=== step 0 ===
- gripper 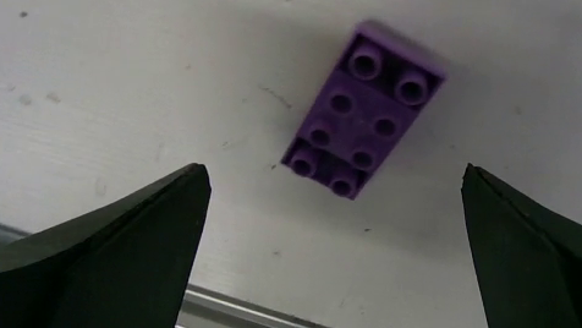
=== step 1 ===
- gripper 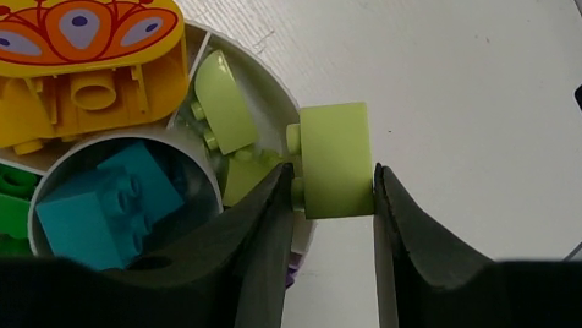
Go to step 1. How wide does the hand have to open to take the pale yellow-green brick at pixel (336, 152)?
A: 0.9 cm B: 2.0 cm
B
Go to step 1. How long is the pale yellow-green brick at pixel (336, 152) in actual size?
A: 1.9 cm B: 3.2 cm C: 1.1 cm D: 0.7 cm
B
